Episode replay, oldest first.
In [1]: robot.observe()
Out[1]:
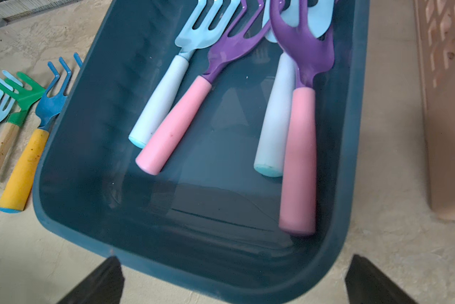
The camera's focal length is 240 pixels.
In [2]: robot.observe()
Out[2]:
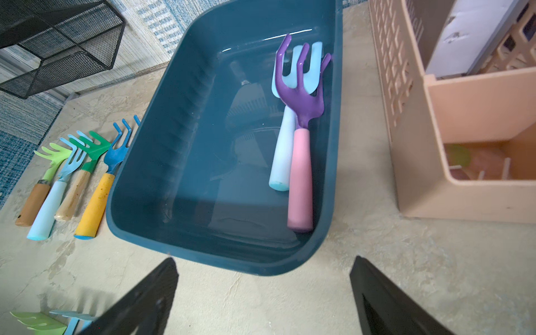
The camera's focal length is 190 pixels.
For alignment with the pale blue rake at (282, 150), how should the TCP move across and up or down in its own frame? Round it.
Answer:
Right by 0.02 metres, up by 0.00 metres.
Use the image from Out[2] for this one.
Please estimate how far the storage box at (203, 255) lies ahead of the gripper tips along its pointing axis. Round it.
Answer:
Around 0.04 metres.
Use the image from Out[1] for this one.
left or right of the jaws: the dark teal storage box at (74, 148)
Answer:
Left.
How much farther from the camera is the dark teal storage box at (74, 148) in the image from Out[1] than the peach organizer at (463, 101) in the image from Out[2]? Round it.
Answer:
0.10 metres.
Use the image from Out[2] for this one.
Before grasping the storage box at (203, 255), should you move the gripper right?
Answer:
No.
